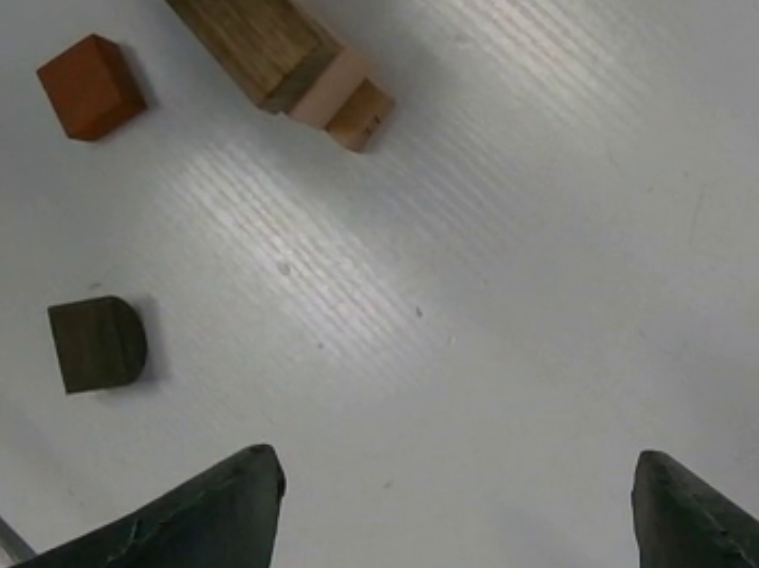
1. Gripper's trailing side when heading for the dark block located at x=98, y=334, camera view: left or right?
right
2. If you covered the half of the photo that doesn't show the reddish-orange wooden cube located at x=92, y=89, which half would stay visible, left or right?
left
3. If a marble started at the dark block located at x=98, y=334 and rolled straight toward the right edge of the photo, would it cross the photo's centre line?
yes
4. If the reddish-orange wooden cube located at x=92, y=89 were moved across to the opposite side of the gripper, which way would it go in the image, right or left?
right
